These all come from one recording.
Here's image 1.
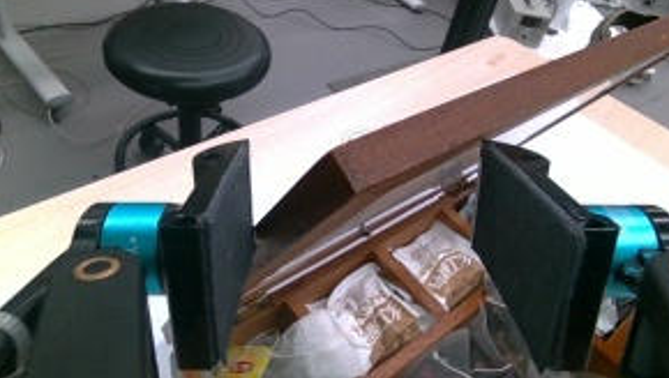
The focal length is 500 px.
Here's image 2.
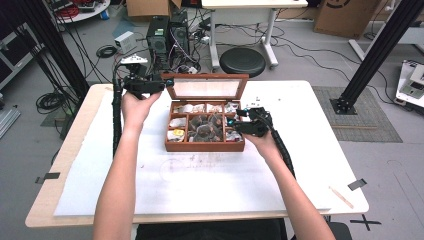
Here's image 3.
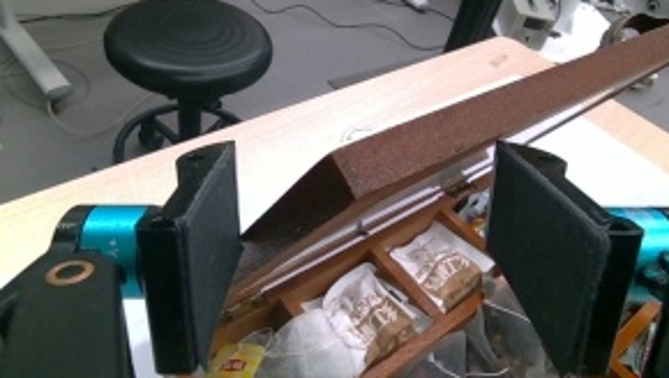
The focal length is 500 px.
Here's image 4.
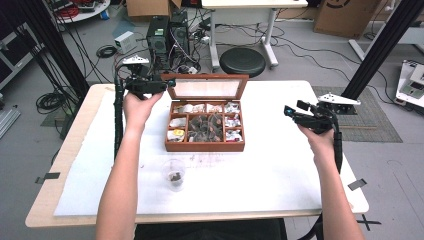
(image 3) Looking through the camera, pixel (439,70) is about 1.9 feet away.
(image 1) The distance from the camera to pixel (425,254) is 1.0 feet.
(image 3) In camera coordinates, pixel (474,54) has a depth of 2.1 feet.
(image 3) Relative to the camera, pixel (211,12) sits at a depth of 3.2 feet.
